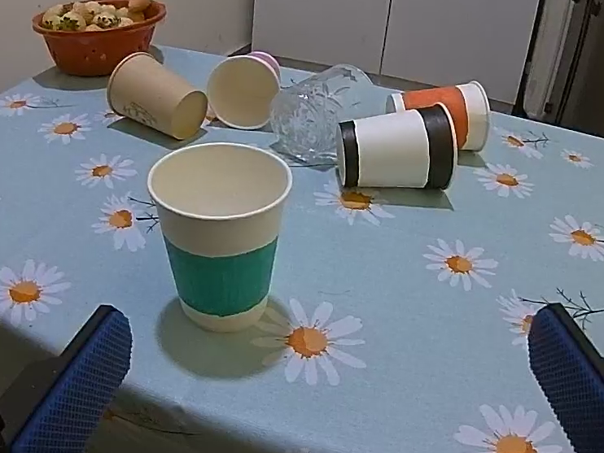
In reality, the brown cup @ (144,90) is 6 centimetres wide.
